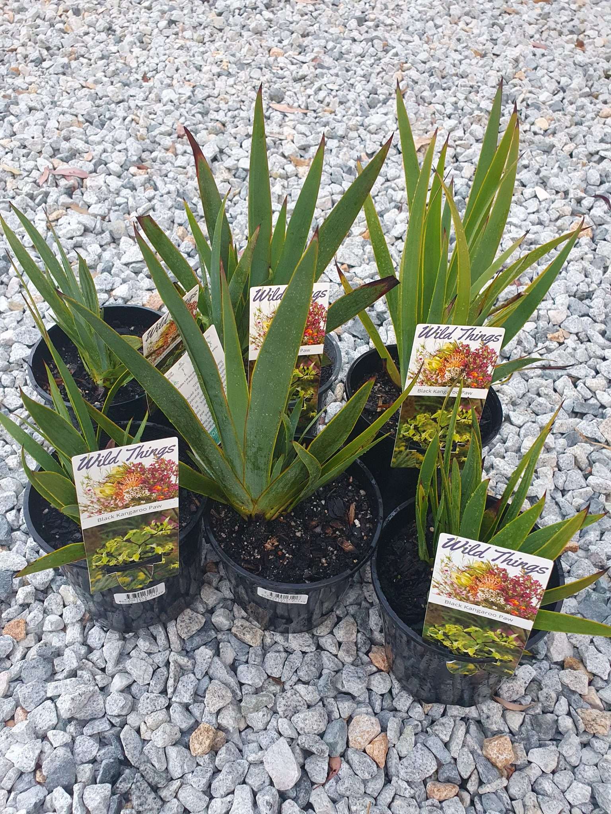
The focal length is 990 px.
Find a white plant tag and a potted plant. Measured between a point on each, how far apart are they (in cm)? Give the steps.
White plant tag: pixel (191, 383), depth ≈ 78.2 cm
Potted plant: pixel (450, 277), depth ≈ 85.6 cm
Offset across the image ≈ 23.4 cm
Depth offset = 85.6 - 78.2 = 7.4 cm
Straight-line distance = √(offset across the image² + depth offset²) = √(23.4² + 7.4²) = 24.5 cm
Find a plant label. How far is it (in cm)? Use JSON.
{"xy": [130, 518], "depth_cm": 73.2}
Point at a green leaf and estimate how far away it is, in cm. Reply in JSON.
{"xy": [276, 372], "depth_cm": 67.8}
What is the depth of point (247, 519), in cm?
82.5
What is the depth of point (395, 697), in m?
0.813
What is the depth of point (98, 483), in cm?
69.9
